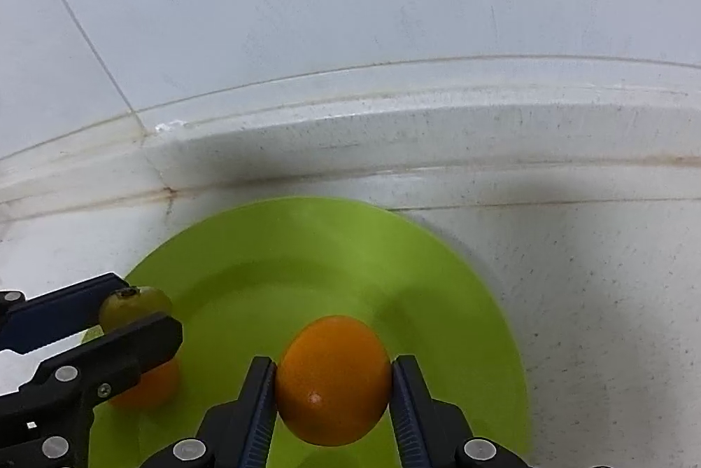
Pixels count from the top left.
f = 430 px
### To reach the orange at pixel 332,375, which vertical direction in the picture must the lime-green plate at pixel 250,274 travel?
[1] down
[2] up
[1] down

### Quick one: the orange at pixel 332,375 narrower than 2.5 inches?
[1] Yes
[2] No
[1] Yes

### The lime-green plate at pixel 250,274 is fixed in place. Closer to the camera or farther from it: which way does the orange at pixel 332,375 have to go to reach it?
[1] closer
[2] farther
[2] farther

